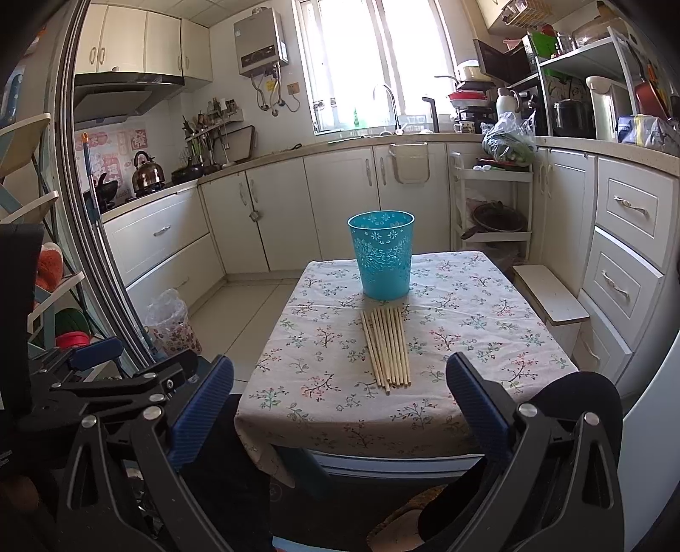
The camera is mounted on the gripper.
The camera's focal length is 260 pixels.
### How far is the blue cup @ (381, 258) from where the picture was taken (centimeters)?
I'd estimate 48.3 centimeters.

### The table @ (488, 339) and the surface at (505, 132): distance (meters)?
0.939 meters

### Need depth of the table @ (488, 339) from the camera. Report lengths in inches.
Maybe 14.6 inches.

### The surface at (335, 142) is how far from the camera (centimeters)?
119.2 centimeters, roughly.

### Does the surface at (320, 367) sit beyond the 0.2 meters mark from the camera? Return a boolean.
True

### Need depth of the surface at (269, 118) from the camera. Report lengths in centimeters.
The surface at (269, 118) sits about 163.4 centimeters away.

